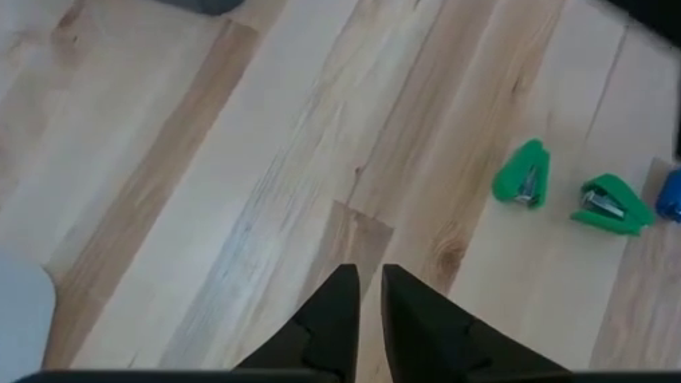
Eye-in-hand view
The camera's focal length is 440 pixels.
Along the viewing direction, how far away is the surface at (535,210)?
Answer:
Roughly 0.268 metres
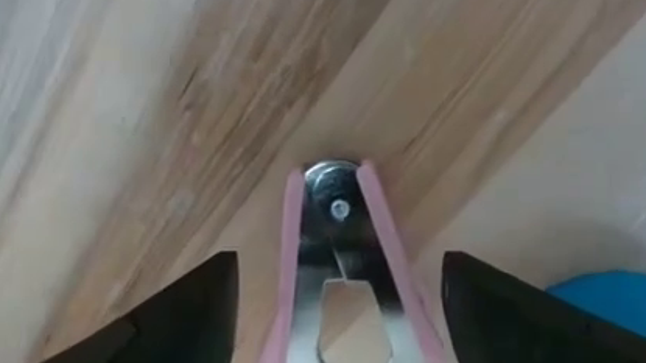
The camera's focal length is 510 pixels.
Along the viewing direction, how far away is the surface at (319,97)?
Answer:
Roughly 0.113 metres
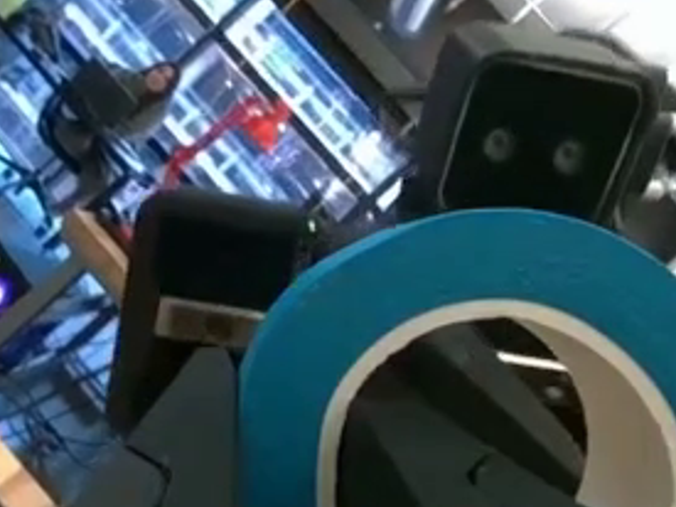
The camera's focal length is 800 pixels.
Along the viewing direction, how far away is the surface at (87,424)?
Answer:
Roughly 2.660 metres
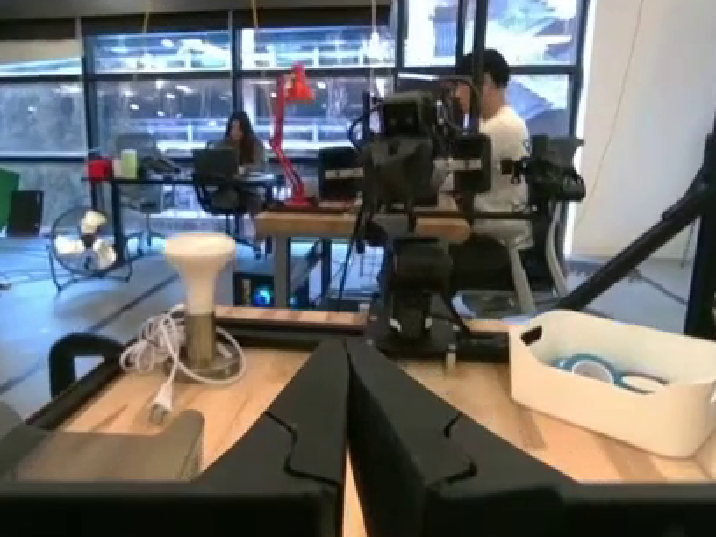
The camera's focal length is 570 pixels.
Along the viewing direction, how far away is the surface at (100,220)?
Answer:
Roughly 4.316 metres
